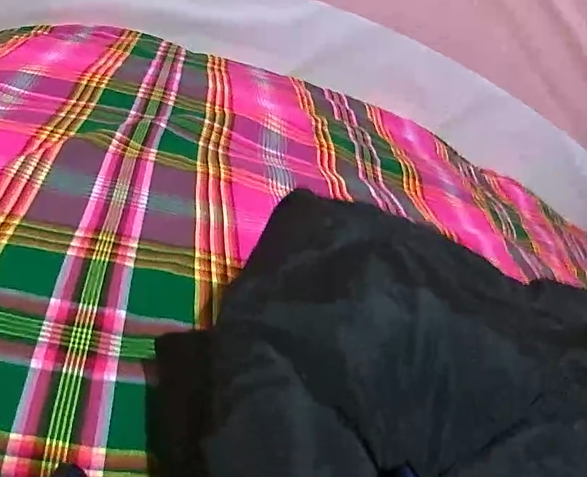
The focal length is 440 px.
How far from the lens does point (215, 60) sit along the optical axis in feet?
2.074

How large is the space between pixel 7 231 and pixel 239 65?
20.81 inches

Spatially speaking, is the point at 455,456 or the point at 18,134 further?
the point at 18,134

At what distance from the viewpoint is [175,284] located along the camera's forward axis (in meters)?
0.233

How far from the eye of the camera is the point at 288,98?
603mm

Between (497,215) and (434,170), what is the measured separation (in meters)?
0.127

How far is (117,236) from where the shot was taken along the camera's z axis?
24.7cm

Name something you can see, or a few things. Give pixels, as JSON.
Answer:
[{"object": "black jacket", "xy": [445, 357]}]

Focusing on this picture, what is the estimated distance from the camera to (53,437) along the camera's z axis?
5.14 inches

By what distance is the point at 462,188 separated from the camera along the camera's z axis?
640mm

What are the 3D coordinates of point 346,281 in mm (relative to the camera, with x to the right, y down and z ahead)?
(18, 14, 147)

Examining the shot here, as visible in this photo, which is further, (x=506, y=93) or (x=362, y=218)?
(x=506, y=93)

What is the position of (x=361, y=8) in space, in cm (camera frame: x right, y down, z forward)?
(12.3, -39.5, 66.7)

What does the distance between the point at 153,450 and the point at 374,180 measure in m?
0.421

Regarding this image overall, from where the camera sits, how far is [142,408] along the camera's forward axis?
0.160 m

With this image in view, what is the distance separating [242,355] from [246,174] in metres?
0.271

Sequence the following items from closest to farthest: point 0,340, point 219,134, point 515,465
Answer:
point 515,465 → point 0,340 → point 219,134

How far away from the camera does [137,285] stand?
0.717 feet
